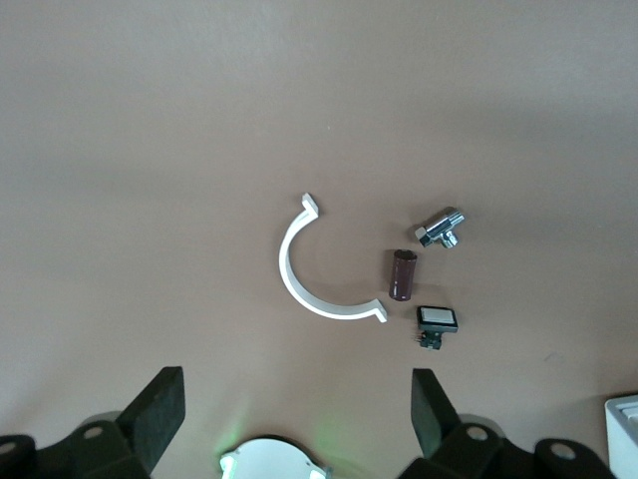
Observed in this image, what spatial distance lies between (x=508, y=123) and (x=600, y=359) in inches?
14.42

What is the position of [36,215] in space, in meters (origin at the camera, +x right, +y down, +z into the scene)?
(-0.397, -0.040, 0.532)

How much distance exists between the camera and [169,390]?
0.137 meters

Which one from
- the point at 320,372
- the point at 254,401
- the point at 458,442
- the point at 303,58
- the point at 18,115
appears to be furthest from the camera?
the point at 254,401

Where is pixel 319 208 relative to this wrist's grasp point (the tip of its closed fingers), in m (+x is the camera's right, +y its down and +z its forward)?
(0.007, -0.107, 0.323)

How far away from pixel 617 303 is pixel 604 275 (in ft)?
0.161

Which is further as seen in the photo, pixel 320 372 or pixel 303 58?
pixel 320 372

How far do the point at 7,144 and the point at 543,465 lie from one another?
635mm

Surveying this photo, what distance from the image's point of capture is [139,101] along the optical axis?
0.455 m

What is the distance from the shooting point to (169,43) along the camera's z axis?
42.5 centimetres

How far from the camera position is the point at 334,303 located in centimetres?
54.3

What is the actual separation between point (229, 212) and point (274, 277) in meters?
0.109

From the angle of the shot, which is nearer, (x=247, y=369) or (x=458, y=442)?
(x=458, y=442)

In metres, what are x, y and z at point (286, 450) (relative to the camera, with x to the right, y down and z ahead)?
(-0.061, 0.351, 0.653)

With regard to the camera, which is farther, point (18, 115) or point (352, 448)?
point (352, 448)

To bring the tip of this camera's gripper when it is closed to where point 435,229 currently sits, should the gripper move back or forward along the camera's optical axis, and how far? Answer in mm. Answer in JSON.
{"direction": "forward", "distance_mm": 299}

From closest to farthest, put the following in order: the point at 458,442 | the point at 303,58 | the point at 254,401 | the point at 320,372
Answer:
1. the point at 458,442
2. the point at 303,58
3. the point at 320,372
4. the point at 254,401

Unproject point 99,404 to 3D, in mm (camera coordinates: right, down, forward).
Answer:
(-395, 285, 678)

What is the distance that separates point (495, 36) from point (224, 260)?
415 millimetres

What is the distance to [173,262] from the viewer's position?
0.542m

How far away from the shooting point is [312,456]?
2.221 ft

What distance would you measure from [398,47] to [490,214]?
221 millimetres

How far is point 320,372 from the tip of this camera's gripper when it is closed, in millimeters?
454

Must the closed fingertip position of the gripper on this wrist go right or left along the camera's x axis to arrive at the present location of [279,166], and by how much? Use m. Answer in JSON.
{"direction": "left", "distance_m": 0.041}

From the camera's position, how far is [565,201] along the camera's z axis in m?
0.453

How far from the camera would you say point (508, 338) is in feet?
1.765

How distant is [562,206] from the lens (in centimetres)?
45.6
